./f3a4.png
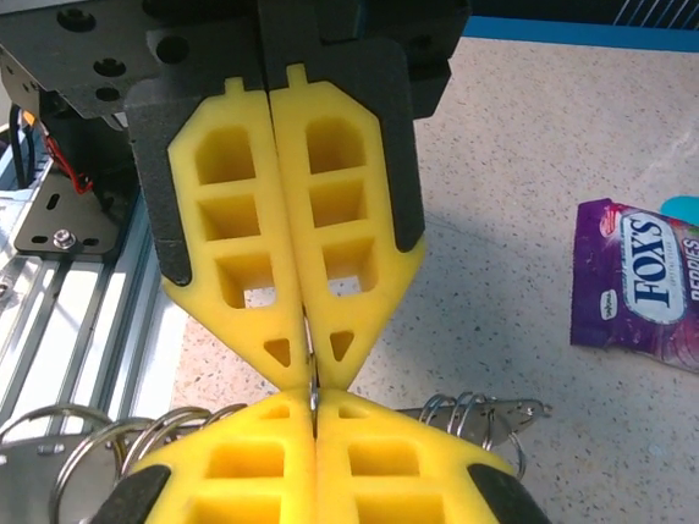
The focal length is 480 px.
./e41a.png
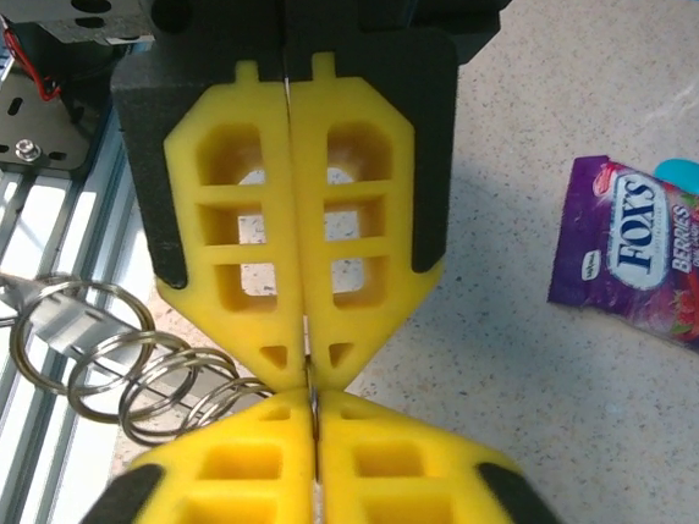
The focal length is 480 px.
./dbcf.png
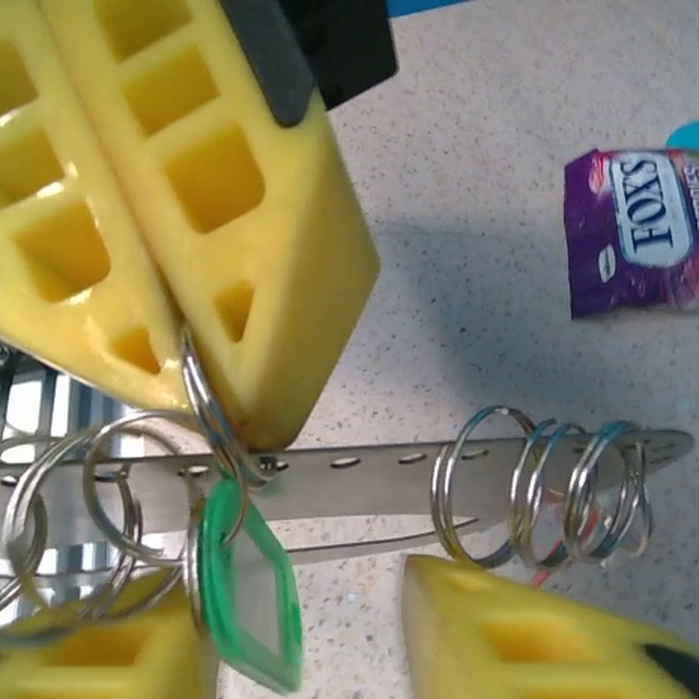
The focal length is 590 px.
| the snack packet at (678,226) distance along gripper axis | 10.2 inches. |
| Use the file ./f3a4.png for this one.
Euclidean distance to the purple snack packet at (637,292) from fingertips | 12.2 inches. |
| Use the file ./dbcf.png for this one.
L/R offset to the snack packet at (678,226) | Right 8.1 inches. |
